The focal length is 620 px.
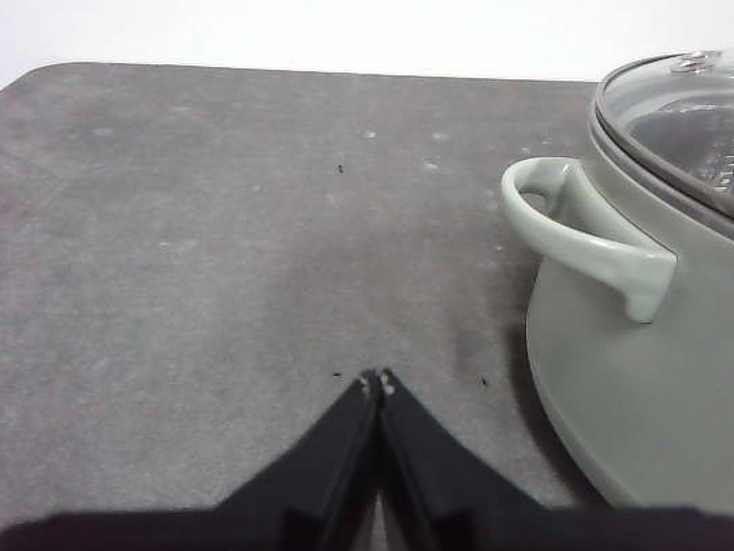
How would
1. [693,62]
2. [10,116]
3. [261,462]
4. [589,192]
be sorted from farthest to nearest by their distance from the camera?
[10,116] > [693,62] > [261,462] > [589,192]

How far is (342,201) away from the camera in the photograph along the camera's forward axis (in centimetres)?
46.9

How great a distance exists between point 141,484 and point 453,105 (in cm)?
52.7

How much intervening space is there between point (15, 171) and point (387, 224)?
29.5cm

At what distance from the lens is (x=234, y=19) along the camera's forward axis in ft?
2.371

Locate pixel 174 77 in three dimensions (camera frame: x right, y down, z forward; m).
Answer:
(-0.219, -0.226, 0.710)

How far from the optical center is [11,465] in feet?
0.858

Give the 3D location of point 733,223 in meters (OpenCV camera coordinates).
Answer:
(0.098, -0.014, 0.166)

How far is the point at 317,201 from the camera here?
467 millimetres

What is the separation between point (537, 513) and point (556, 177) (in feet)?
0.639

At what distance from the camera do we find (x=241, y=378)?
1.011 ft

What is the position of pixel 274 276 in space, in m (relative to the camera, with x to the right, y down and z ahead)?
(-0.057, 0.001, 0.382)

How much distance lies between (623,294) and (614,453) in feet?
0.211

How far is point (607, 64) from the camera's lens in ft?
2.550

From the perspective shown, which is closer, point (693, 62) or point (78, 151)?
point (693, 62)

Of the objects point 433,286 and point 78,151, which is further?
point 78,151

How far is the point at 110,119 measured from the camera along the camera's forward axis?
0.592 metres

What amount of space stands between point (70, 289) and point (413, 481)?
0.330 metres

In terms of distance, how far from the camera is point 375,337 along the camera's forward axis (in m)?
0.338

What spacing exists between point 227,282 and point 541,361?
7.74 inches

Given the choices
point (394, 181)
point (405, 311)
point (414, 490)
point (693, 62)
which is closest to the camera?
point (414, 490)

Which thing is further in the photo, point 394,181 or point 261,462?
point 394,181

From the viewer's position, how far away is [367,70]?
76.4 centimetres
